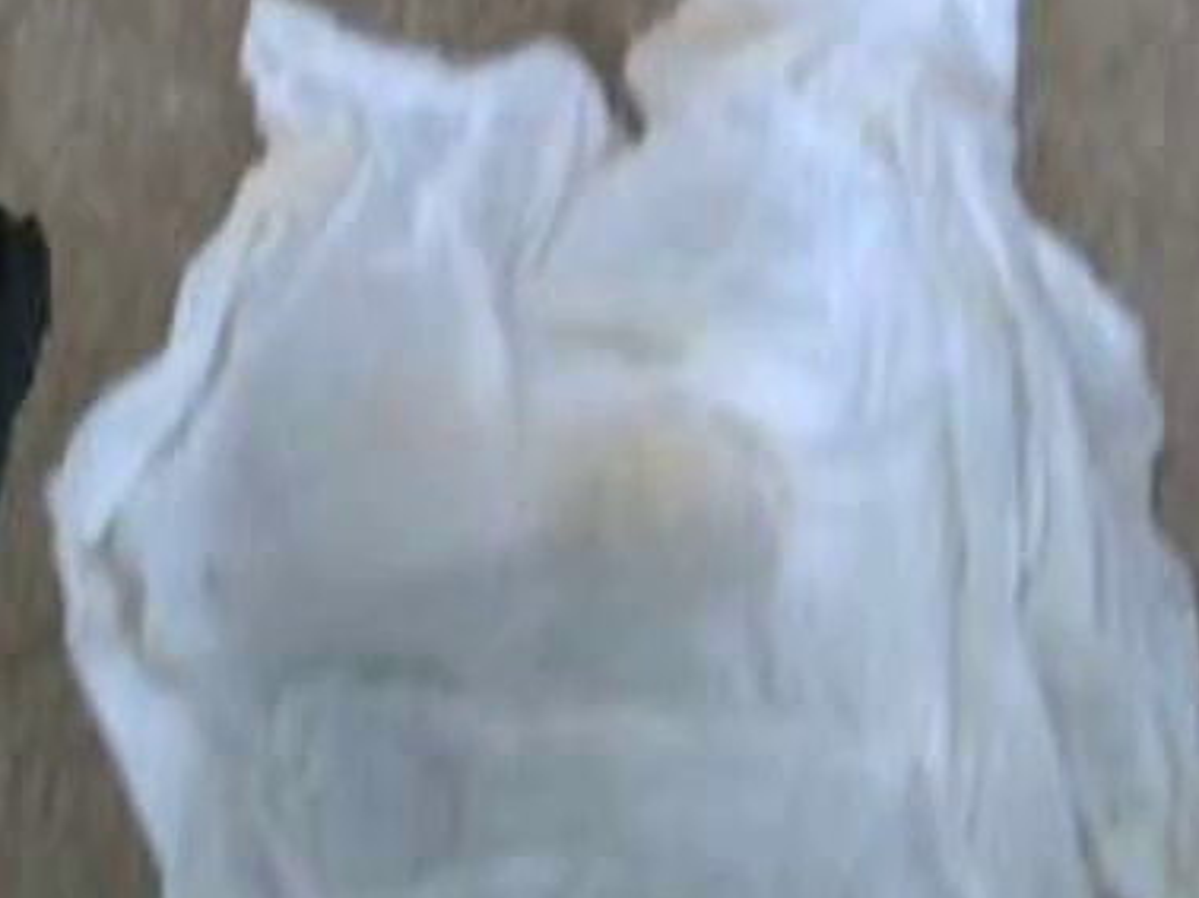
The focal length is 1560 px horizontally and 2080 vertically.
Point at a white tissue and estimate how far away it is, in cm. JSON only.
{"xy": [651, 531], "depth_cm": 14.4}
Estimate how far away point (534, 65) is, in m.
0.166
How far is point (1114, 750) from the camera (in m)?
0.145
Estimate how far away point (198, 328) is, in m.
0.153
